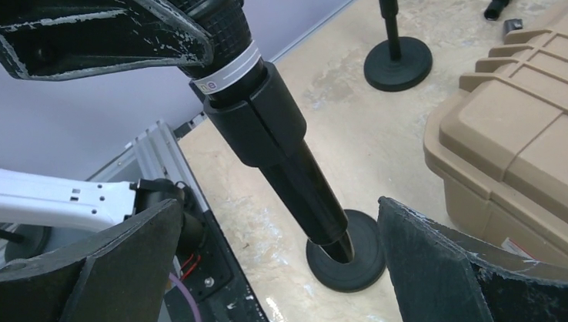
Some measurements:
Taking depth into account, what's the distance between the spot at (284, 147) and the spot at (177, 303), in cm? Digits only.
42.3
Which sits closer to the camera, the spot at (194, 127) or the spot at (512, 22), in this frame?
spot at (512, 22)
Depth estimate for the spot at (5, 27), please. [cm] Digits only.
12.5
